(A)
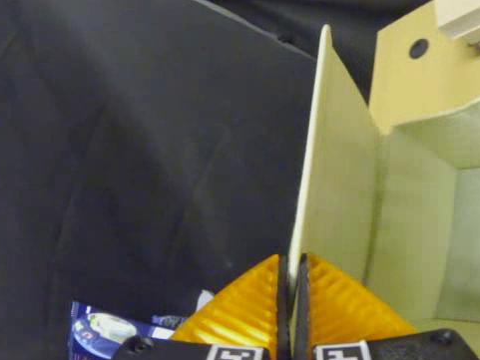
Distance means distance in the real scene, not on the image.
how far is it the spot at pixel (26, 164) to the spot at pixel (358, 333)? About 96.4 centimeters.
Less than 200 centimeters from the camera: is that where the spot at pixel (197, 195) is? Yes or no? yes
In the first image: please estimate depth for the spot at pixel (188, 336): 8.9 centimeters or so.
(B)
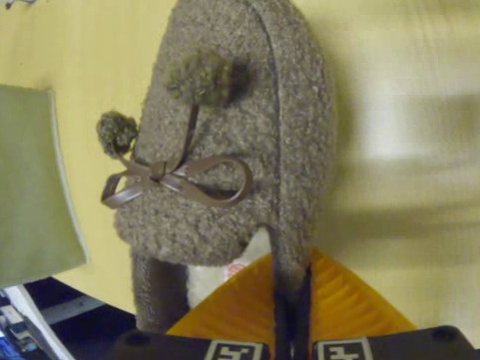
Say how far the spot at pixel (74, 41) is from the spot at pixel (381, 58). Straight line: 36.1 centimeters.
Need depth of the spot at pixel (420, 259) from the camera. Estimated at 18.3 centimeters.
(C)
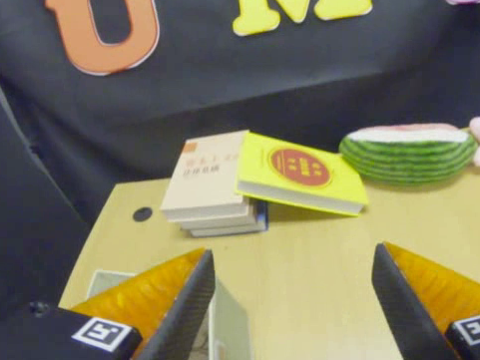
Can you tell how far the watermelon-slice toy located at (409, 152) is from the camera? I'd estimate 57.5 centimeters.
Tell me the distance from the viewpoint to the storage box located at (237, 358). 35.9 centimeters.
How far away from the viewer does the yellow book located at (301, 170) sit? I'd estimate 63.1 centimeters.
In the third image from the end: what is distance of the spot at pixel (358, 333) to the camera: 8.4 centimeters or so.
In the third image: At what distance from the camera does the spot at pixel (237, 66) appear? Somewhere near 76.7 centimeters.
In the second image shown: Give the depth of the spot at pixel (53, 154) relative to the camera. Roughly 37.4 centimeters from the viewpoint.
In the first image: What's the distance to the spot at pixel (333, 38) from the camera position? 91.0 centimeters from the camera.
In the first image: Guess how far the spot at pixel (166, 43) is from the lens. Around 86.7 centimeters.
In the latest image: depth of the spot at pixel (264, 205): That's 69.4 centimeters.
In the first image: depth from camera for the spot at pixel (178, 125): Around 92.4 centimeters.
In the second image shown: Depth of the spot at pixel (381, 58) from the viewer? 16.9 centimeters.
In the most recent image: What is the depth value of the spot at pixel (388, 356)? 36.6 centimeters or so.
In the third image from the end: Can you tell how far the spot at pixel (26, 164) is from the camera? Around 79.4 centimeters.
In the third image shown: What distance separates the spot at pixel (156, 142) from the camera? Its depth is about 92.5 centimeters.
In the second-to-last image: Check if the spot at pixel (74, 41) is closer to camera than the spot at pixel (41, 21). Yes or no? yes
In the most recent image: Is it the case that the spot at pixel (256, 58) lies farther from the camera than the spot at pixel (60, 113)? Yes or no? no
